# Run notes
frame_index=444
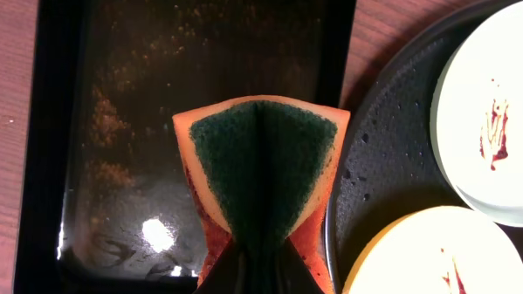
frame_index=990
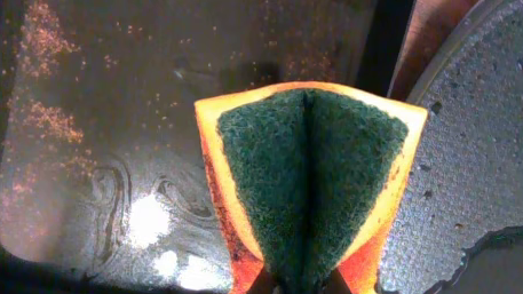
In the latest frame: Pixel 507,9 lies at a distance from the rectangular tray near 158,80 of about one hundred eighty-six millimetres.
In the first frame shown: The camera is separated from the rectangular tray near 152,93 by two hundred six millimetres.
